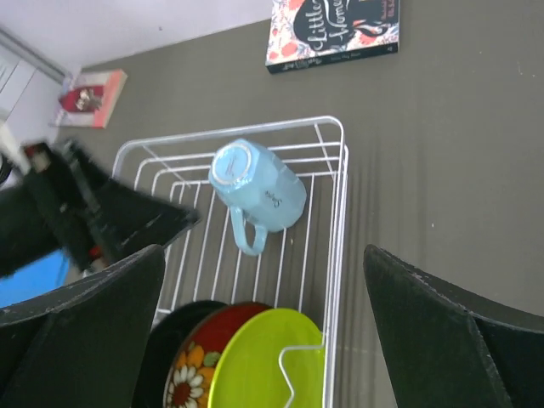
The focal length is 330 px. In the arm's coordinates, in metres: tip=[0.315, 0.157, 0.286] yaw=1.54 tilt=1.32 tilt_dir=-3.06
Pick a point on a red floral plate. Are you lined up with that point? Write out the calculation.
Red floral plate: pixel (189, 377)
Spot straight below the gripper: (362, 314)
Error right in the picture ≈ -0.139 m
Error up in the picture ≈ -0.061 m
Picture right, in the arm's axes = (cos(yaw), sin(yaw)) = (cos(1.54), sin(1.54)) = (0.031, 1.000)
Picture up, in the arm's axes = (-sin(yaw), cos(yaw)) = (-1.000, 0.031)
Move = error right × picture right + error up × picture up = -0.139 × (0.031, 1.000) + (-0.061) × (-1.000, 0.031) = (0.057, -0.141) m
Goal = tip + move = (0.315, 0.157) + (0.057, -0.141) = (0.372, 0.016) m
Length of the move = √(0.057² + (-0.141)²) = 0.152 m
Lined up (within 0.02 m)? 0.152 ≥ 0.02, so no
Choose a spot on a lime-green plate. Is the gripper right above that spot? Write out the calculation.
Lime-green plate: pixel (248, 380)
Spot straight below the gripper: (362, 314)
Error right in the picture ≈ -0.087 m
Error up in the picture ≈ -0.063 m
Picture right, in the arm's axes = (cos(yaw), sin(yaw)) = (cos(1.54), sin(1.54)) = (0.031, 1.000)
Picture up, in the arm's axes = (-sin(yaw), cos(yaw)) = (-1.000, 0.031)
Move = error right × picture right + error up × picture up = -0.087 × (0.031, 1.000) + (-0.063) × (-1.000, 0.031) = (0.060, -0.089) m
Goal = tip + move = (0.315, 0.157) + (0.060, -0.089) = (0.375, 0.068) m
Length of the move = √(0.060² + (-0.089)²) = 0.107 m
Lined up (within 0.02 m)? 0.107 ≥ 0.02, so no
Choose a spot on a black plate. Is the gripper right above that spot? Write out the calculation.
Black plate: pixel (167, 337)
Spot straight below the gripper: (362, 314)
Error right in the picture ≈ -0.175 m
Error up in the picture ≈ -0.027 m
Picture right, in the arm's axes = (cos(yaw), sin(yaw)) = (cos(1.54), sin(1.54)) = (0.031, 1.000)
Picture up, in the arm's axes = (-sin(yaw), cos(yaw)) = (-1.000, 0.031)
Move = error right × picture right + error up × picture up = -0.175 × (0.031, 1.000) + (-0.027) × (-1.000, 0.031) = (0.022, -0.176) m
Goal = tip + move = (0.315, 0.157) + (0.022, -0.176) = (0.337, -0.019) m
Length of the move = √(0.022² + (-0.176)²) = 0.177 m
Lined up (within 0.02 m)? 0.177 ≥ 0.02, so no
